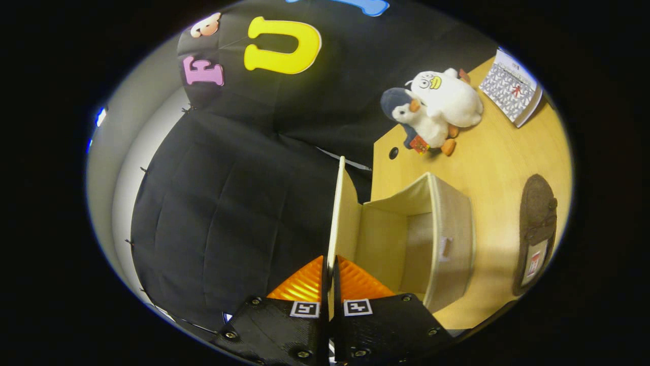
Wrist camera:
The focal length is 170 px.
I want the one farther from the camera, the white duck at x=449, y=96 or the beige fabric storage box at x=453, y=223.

white duck

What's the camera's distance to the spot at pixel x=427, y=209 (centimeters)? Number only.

33.7

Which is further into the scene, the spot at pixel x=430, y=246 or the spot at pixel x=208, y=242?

spot at pixel x=208, y=242

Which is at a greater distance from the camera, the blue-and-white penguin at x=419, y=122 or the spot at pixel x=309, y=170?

spot at pixel x=309, y=170

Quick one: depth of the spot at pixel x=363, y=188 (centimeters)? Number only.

108.4

